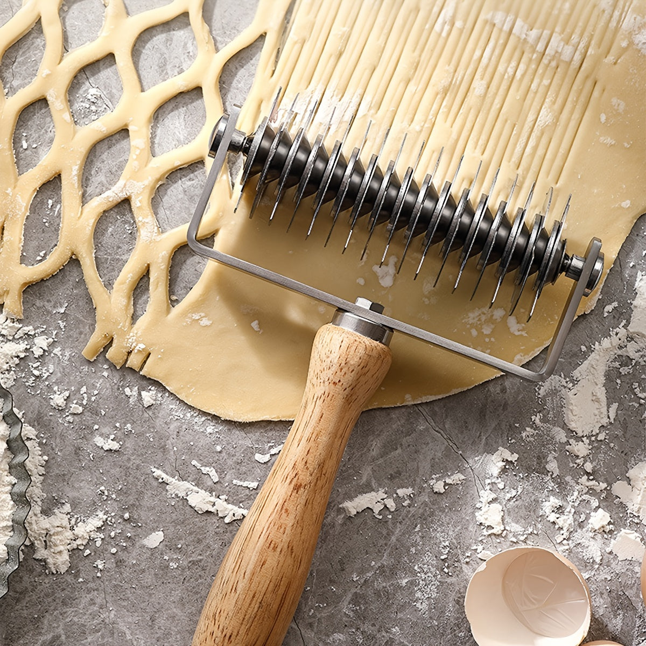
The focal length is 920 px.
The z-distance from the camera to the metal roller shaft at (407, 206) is 29.2 cm.
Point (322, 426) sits 28.2 cm from the camera.
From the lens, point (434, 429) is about 31.6 cm away.
